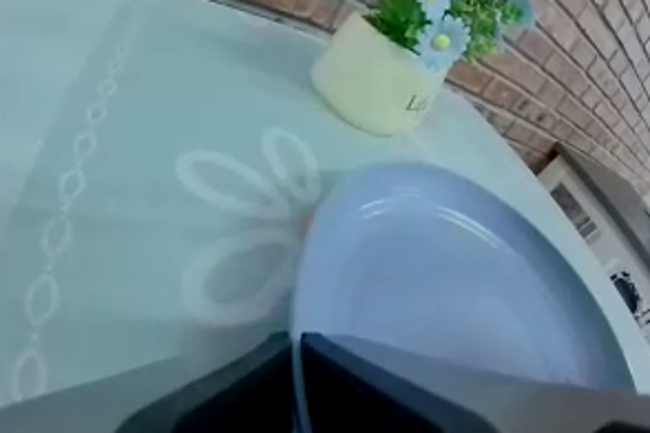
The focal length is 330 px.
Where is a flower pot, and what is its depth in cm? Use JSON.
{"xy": [372, 82], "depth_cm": 25.8}
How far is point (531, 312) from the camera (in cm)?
18.1
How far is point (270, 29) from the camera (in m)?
0.38
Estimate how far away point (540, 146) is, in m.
0.79
